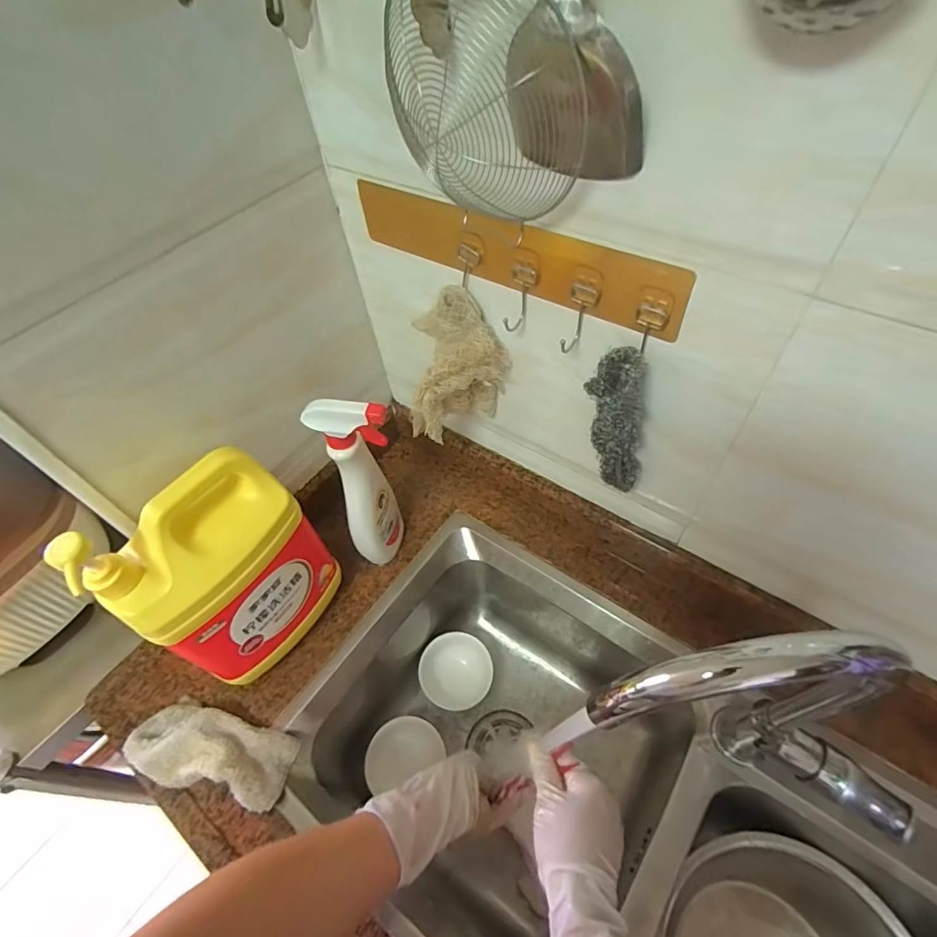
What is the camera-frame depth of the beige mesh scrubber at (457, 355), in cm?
54.7
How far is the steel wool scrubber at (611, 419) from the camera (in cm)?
47.8
